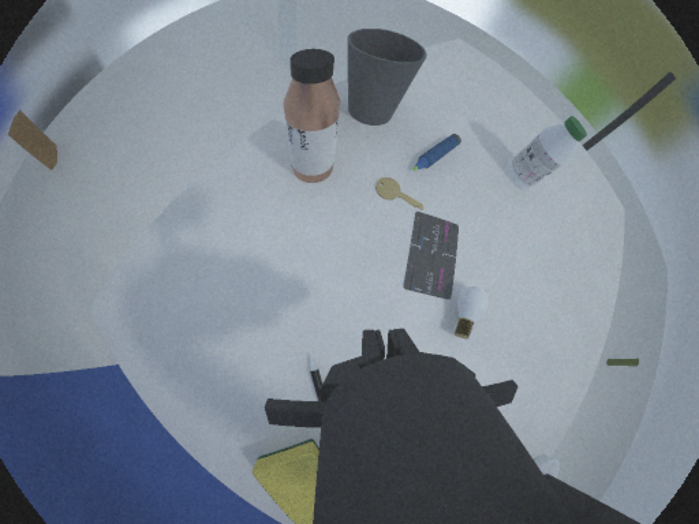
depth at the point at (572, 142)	18 centimetres
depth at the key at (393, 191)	26 centimetres
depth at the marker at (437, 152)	26 centimetres
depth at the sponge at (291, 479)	15 centimetres
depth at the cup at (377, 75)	20 centimetres
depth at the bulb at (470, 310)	21 centimetres
